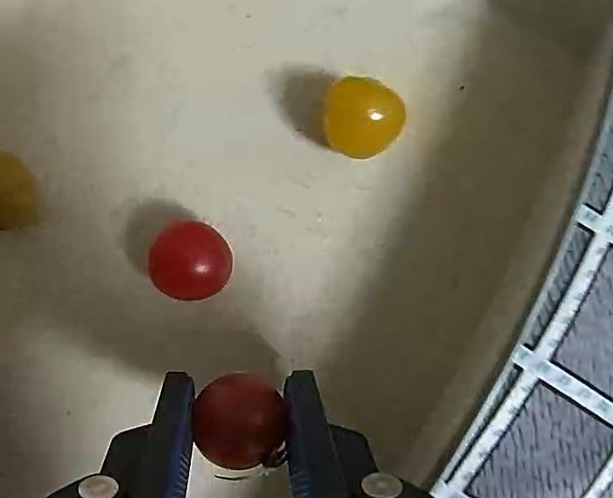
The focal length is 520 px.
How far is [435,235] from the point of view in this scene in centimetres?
13.6

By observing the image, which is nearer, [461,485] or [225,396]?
[225,396]

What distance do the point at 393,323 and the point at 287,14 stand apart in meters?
0.10

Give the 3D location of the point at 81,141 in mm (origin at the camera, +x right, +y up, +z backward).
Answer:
(-72, 35, -155)

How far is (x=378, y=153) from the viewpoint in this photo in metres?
0.13

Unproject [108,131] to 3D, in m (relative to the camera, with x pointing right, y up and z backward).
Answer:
(-0.062, 0.038, -0.154)

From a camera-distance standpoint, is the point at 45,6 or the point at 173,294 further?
the point at 45,6

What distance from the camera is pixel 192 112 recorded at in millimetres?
150

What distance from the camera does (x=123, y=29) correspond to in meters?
0.16

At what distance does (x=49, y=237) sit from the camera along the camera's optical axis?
152 mm

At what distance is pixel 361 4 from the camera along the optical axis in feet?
0.48

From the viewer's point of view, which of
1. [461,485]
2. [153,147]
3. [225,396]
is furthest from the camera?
[153,147]

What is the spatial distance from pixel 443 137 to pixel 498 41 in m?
0.04

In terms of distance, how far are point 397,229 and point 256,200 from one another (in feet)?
0.13

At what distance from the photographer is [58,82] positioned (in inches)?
6.29

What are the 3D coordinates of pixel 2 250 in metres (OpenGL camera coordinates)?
(-0.102, 0.000, -0.155)

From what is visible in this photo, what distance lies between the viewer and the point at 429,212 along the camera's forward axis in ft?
0.45

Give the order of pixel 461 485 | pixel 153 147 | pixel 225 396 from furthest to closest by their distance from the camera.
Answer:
pixel 153 147, pixel 461 485, pixel 225 396

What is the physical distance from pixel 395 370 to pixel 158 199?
8.3 cm

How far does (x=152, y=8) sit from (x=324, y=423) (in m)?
0.14

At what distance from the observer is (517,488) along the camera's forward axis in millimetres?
127

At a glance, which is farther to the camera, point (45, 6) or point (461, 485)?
point (45, 6)

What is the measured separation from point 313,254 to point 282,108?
0.04 meters
